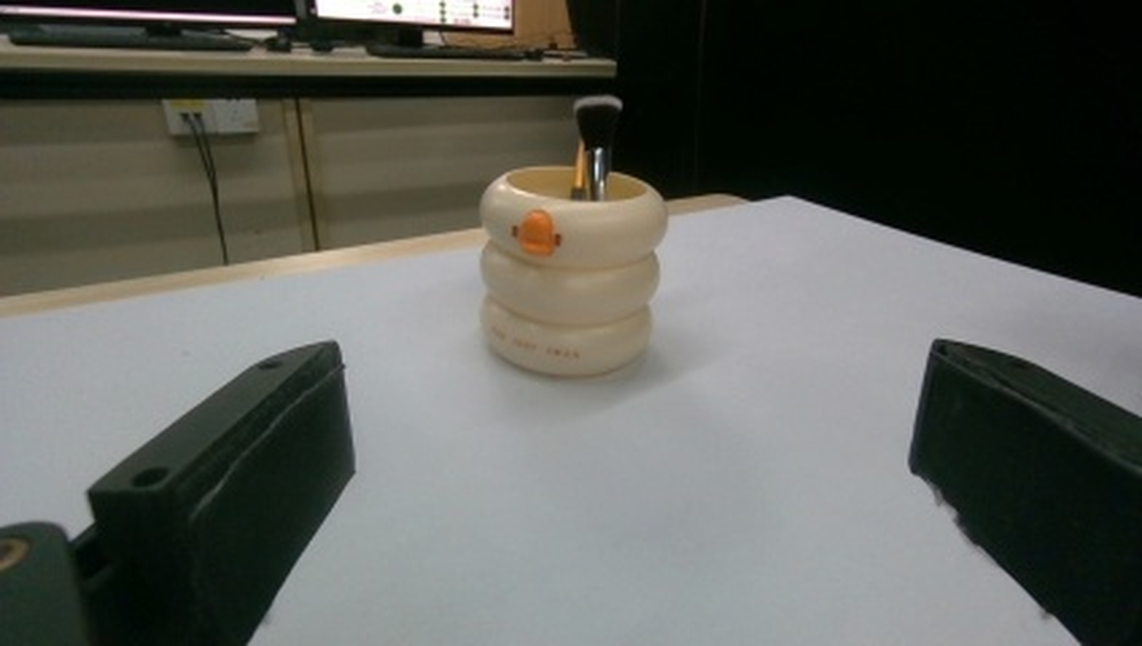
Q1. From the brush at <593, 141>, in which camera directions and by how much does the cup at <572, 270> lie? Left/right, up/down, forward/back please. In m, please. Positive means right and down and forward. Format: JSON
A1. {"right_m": -0.013, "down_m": 0.080, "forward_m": -0.044}

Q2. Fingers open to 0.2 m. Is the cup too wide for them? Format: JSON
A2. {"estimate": false}

